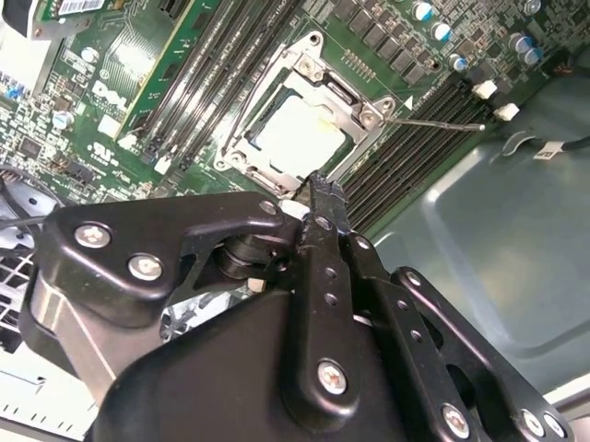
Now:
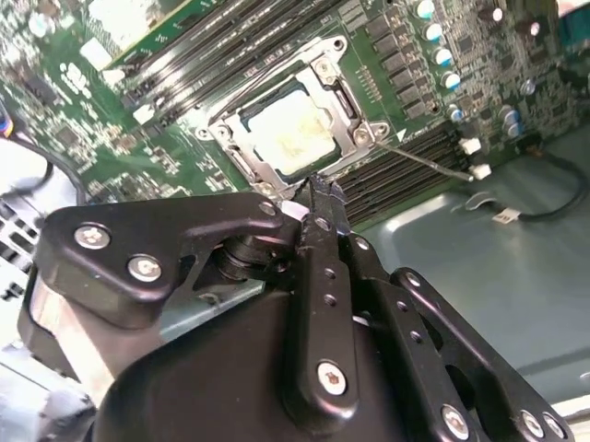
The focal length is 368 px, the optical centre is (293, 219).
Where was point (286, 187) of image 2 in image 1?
hidden
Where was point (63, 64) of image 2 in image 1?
[89, 145]
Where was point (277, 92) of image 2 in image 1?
[273, 104]
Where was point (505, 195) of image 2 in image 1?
[544, 128]
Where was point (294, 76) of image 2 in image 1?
[283, 85]
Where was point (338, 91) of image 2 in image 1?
[330, 83]
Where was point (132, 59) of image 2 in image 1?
[135, 122]
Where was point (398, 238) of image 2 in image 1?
[441, 206]
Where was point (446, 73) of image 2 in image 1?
[434, 25]
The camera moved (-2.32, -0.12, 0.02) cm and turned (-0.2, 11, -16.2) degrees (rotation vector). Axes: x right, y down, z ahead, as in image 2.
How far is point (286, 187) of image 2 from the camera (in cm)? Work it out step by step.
In image 1: hidden, so can't triangulate
Estimated depth ≈ 23.9 cm
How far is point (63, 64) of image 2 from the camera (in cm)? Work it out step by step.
In image 1: (89, 145)
Lens distortion: small
Corrected for the turn = (89, 145) rotated by (0.2, -11, 16.2) degrees = (20, 62)
Parallax in x = 20 − 63 = -43 px
Pixels from centre = 20 − 293 = -273 px
Depth = (focal length × move right − pixels from centre × move ahead) / parallax = (368 × (-2.32) − (-273) × 0.02) / (-43) = (-853.76 − (-5.46)) / (-43) = -848.3 / (-43) = 19.7 cm
